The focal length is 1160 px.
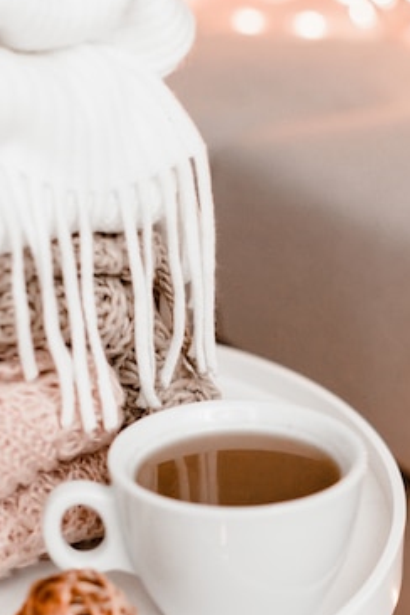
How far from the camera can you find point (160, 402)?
1.65ft

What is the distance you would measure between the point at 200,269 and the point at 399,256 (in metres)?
0.26

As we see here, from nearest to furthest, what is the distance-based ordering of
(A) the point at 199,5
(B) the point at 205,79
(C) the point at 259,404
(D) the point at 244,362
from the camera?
(C) the point at 259,404 → (D) the point at 244,362 → (B) the point at 205,79 → (A) the point at 199,5

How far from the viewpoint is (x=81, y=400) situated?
452mm

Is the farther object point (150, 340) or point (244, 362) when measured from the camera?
point (244, 362)

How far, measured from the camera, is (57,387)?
46 centimetres

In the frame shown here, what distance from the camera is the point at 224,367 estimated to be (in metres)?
0.62

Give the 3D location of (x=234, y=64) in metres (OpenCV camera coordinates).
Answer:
(0.03, -0.22, 1.04)

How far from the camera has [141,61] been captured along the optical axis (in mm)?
489

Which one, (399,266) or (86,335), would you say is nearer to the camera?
(86,335)

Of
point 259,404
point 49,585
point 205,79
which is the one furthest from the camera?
point 205,79

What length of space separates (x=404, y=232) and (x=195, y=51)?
411 mm

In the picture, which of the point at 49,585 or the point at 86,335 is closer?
the point at 49,585

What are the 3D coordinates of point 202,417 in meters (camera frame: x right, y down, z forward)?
(0.00, 0.04, 0.46)

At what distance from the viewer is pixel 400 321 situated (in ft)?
2.44

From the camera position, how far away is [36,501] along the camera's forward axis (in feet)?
1.53

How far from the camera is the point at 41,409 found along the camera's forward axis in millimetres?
446

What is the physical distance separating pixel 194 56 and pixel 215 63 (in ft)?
0.10

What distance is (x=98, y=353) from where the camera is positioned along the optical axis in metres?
0.46

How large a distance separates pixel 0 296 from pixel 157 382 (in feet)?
0.30

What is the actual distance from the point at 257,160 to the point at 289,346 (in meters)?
0.14

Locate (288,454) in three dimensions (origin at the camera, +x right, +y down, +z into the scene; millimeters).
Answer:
(32, 57, 446)

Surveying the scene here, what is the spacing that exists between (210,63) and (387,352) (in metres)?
0.40
